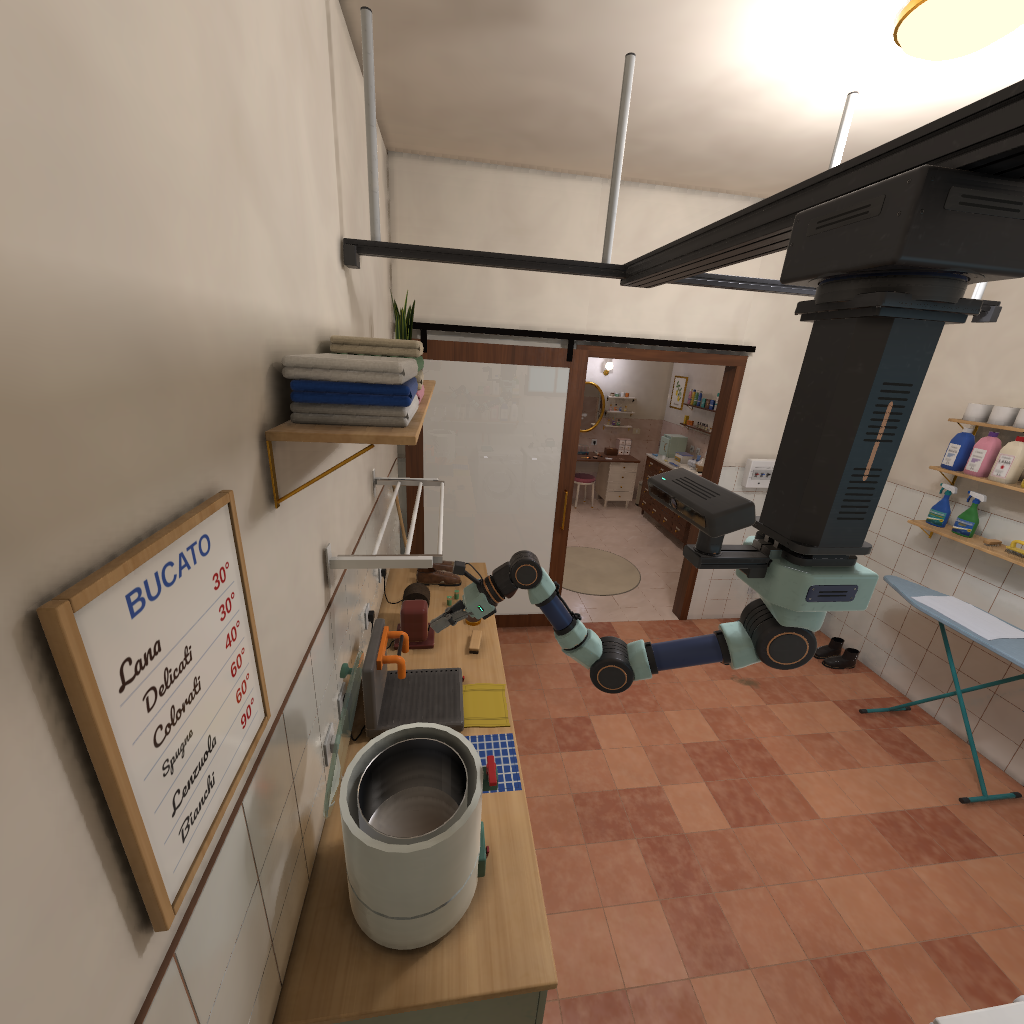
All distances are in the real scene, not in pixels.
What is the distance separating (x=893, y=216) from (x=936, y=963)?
8.869 ft

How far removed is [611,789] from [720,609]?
2.152 m

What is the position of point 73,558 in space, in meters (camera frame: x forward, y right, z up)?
(0.417, -0.417, -0.044)

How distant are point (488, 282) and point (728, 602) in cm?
325.7

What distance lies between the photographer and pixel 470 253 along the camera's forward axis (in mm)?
1490

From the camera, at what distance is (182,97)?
22.86 inches

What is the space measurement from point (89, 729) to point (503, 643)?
3.136 meters

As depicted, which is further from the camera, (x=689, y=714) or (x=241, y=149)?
(x=689, y=714)

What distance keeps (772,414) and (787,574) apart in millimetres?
3047

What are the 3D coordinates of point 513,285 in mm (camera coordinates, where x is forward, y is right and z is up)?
(2772, 9, 1432)

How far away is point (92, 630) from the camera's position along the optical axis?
0.414m

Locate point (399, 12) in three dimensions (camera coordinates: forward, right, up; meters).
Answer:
(1.417, -0.364, 1.614)

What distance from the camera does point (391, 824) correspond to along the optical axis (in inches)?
44.22

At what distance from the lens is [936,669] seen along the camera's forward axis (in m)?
2.940

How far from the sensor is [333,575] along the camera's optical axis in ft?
4.330

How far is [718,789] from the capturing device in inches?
93.01

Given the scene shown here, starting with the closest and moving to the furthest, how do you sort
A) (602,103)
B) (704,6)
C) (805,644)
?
(805,644) < (704,6) < (602,103)

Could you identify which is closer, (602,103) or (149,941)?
(149,941)

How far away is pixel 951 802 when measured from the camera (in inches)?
93.45

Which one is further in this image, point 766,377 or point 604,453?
point 604,453

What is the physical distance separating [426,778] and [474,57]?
244.3cm

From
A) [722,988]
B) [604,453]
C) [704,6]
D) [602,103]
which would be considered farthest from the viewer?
[604,453]

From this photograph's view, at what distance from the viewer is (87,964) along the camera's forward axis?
438 mm
